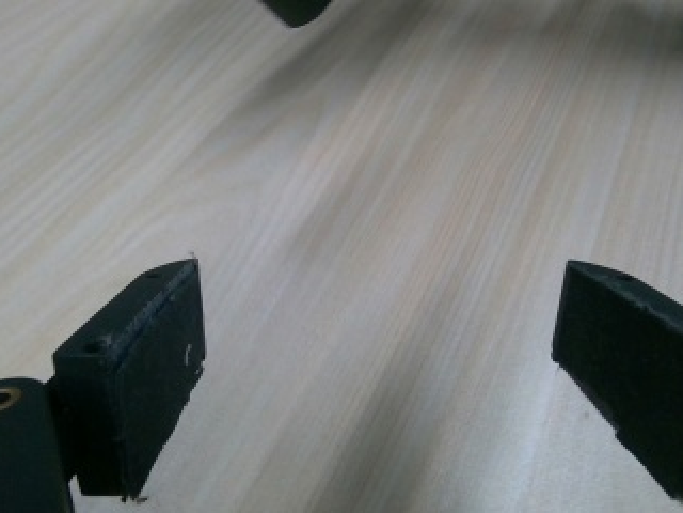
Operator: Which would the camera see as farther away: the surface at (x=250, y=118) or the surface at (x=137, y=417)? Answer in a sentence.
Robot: Of the pair the surface at (x=250, y=118) and the surface at (x=137, y=417), the one farther out is the surface at (x=250, y=118).
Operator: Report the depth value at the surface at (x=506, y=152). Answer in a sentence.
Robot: Seen from the camera, the surface at (x=506, y=152) lies at a depth of 20.0 cm.
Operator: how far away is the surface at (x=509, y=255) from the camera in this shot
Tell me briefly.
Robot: The surface at (x=509, y=255) sits 17.3 cm from the camera.
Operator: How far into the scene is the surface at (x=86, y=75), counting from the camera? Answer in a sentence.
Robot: From the lens, the surface at (x=86, y=75) is about 21.5 cm away.
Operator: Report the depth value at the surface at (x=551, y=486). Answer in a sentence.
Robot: The distance between the lens and the surface at (x=551, y=486) is 13.3 cm.
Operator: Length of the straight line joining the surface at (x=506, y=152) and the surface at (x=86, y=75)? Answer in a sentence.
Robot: The distance of the surface at (x=506, y=152) from the surface at (x=86, y=75) is about 19.6 cm.
